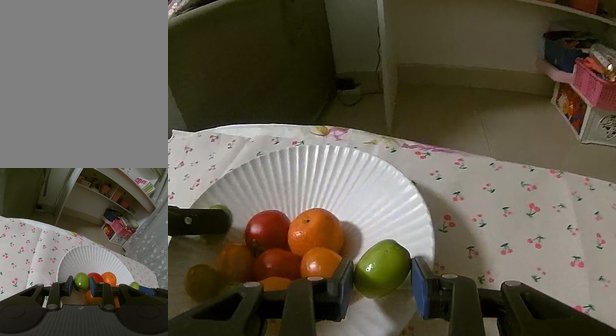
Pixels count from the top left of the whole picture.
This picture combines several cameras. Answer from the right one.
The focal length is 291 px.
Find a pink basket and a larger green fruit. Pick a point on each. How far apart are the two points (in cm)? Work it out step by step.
Pink basket: pixel (606, 90), depth: about 67.3 cm
Larger green fruit: pixel (383, 273), depth: about 13.3 cm
Gap in the image plane: about 81.7 cm
Depth gap = 67.3 - 13.3 = 54.0 cm
Straight-line distance = sqrt(gap in the image plane^2 + depth gap^2) = sqrt(81.7^2 + 54.0^2) = 97.9 cm
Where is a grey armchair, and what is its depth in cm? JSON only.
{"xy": [228, 51], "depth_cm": 44.8}
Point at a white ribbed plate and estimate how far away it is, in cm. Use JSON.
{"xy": [345, 183], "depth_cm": 24.7}
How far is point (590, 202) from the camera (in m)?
0.243
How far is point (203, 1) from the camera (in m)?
0.422
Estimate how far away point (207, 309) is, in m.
0.067
